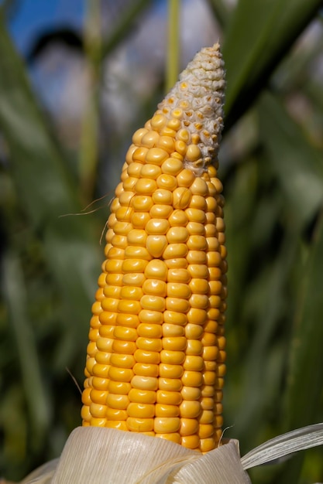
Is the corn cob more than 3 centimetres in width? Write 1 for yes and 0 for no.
1
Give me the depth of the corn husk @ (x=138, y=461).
30.9 centimetres
